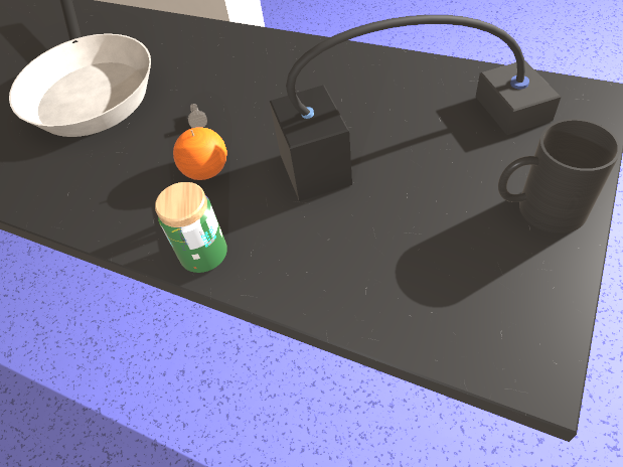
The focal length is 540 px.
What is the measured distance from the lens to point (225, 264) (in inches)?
26.80

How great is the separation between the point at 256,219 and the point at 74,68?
514 mm

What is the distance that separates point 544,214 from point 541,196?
0.03m

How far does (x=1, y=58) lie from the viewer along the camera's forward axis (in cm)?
102.0

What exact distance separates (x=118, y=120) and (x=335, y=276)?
1.522ft

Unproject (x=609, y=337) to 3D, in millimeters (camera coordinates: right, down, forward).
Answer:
(763, 267, 1404)

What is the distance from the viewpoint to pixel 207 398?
140.6 cm

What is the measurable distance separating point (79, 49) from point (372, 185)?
61.0 cm

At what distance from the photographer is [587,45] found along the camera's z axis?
82.70 inches

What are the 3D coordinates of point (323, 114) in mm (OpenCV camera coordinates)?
(15, -150, 677)

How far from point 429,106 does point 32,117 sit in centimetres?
64.2

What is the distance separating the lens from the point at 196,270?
2.184 feet

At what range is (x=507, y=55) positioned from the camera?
2.11m

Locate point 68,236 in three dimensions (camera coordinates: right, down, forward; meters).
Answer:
(-0.337, 0.004, 0.735)

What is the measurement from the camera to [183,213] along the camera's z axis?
592 millimetres

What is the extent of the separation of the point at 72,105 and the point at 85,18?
0.28 metres

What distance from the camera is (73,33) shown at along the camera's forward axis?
957 millimetres

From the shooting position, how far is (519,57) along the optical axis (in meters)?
0.72
